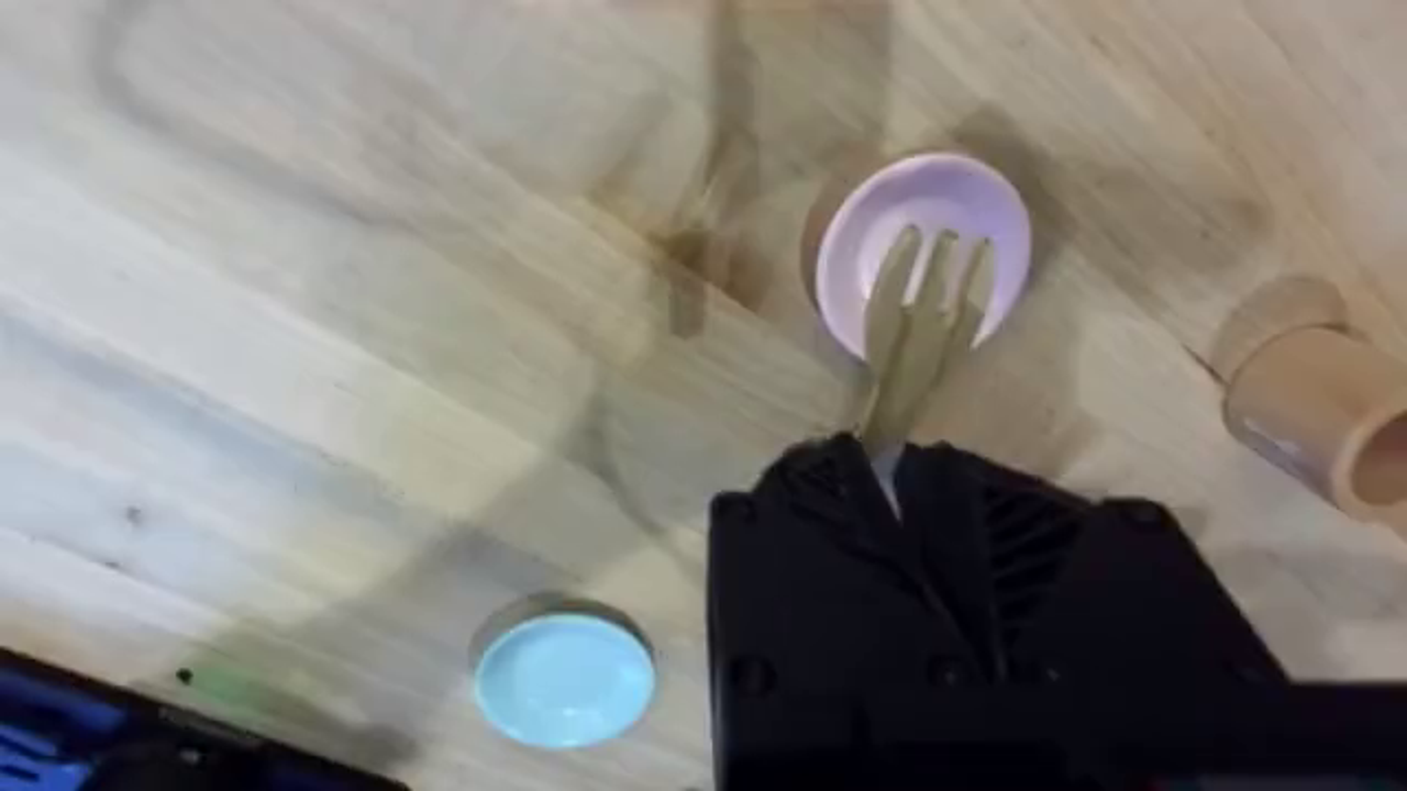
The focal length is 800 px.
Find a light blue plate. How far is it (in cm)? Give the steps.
Pixel: (563, 680)
Endpoints: (475, 681), (654, 681)
Size in pixels = 654 − 475 = 179 px
True size ≈ 7.9 cm
Distance from the camera = focal length × true size ÷ size in pixels = 800 × 7.9 ÷ 179 = 35.3 cm
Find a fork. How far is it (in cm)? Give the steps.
Pixel: (920, 330)
Endpoints: (865, 335), (965, 353)
Size in pixels = √((965 − 865)² + (353 − 335)²) = 102 px
True size ≈ 2.5 cm
Distance from the camera = focal length × true size ÷ size in pixels = 800 × 2.5 ÷ 102 = 19.6 cm
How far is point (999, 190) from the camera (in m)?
0.279
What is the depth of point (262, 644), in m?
0.342
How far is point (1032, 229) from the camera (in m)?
0.299
